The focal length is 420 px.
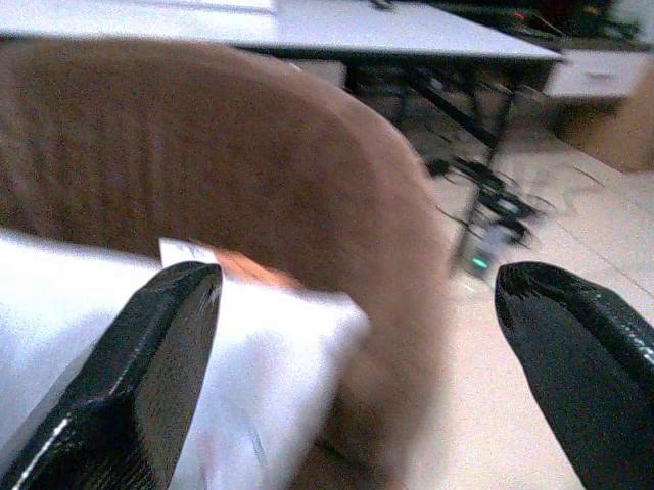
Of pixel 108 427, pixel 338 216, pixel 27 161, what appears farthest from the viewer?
pixel 27 161

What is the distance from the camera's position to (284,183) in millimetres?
560

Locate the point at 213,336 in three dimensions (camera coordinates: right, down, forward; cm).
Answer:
(-2.7, 2.3, 10.3)

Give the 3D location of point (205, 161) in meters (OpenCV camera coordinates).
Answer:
(-0.169, -0.115, 0.596)

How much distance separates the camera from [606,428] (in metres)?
0.071

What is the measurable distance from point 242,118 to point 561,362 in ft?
1.846

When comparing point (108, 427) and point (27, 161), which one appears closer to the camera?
point (108, 427)

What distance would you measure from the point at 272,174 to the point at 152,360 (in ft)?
1.702

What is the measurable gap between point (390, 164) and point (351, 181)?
0.052 m

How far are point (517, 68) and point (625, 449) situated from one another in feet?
3.366

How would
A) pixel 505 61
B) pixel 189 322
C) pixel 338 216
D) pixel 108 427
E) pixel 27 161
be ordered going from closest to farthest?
pixel 108 427, pixel 189 322, pixel 338 216, pixel 27 161, pixel 505 61

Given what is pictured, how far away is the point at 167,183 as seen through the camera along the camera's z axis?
0.608 meters

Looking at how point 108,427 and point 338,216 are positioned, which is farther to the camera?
point 338,216

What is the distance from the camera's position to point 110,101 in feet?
1.959

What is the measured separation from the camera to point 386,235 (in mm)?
448

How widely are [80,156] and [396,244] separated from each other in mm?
475

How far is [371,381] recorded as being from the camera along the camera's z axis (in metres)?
0.425

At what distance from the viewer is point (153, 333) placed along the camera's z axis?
0.222ft

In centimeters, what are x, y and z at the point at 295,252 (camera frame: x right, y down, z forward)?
(-3.7, 1.4, 54.4)

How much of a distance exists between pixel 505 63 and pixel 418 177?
0.573m

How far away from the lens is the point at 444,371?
0.418 meters

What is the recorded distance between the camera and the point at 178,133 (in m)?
0.597
